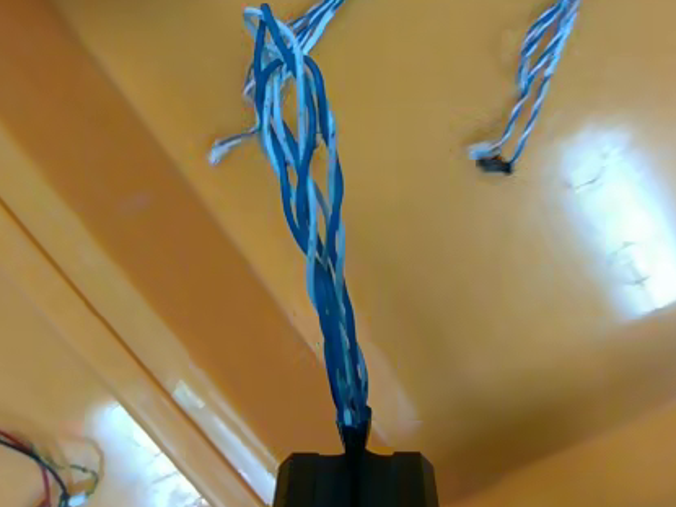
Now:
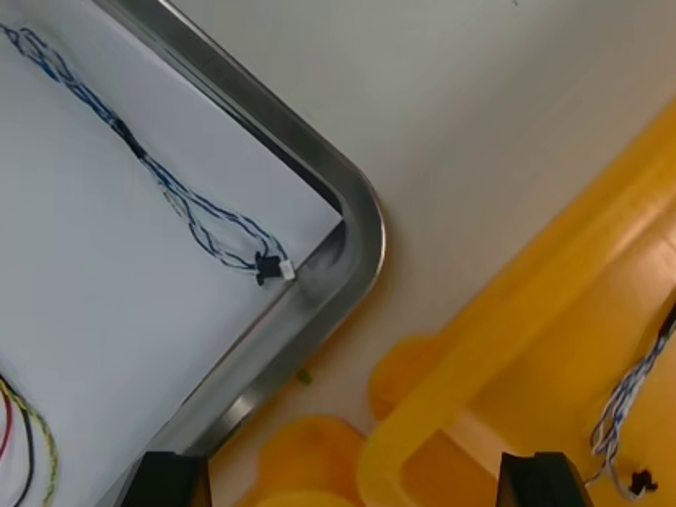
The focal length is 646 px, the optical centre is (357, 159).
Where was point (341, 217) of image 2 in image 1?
out of view
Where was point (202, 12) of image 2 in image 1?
out of view
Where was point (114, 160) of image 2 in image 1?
out of view
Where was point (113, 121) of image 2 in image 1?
out of view
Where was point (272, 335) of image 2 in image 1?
out of view
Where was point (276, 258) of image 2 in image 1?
out of view
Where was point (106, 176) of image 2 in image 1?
out of view
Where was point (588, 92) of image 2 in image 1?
out of view
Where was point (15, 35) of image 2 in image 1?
out of view
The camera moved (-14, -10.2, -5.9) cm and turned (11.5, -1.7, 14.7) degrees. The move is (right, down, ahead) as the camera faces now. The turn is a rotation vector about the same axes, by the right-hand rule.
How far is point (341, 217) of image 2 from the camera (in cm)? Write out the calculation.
Match in image 1: out of view, so can't triangulate
Depth by eye ≈ 27.1 cm
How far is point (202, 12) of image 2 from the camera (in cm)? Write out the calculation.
Match in image 1: out of view, so can't triangulate
Depth by eye ≈ 26.8 cm
